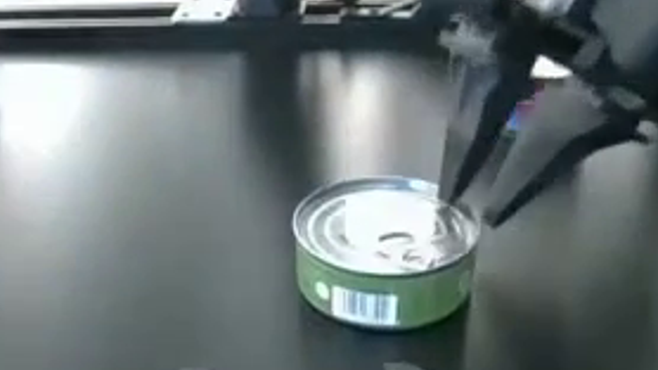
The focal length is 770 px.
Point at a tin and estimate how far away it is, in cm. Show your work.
Location: (386, 252)
Opposite edges: (294, 253), (474, 253)
Size in the image = 474 - 294 = 180 px
Real size ≈ 8.2 cm
Depth = focal length × real size / size in the image = 770 × 8.2 / 180 = 35.1 cm
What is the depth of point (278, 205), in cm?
45.8
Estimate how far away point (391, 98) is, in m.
0.574
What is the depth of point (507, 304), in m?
0.367
